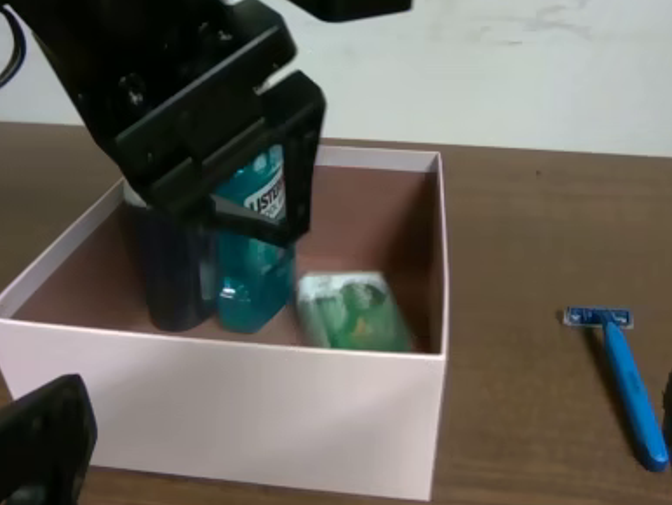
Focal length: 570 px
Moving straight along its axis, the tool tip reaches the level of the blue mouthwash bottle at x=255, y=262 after 0.22 m.
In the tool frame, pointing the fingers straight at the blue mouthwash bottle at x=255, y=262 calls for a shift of 0.07 m left and 0.10 m down.
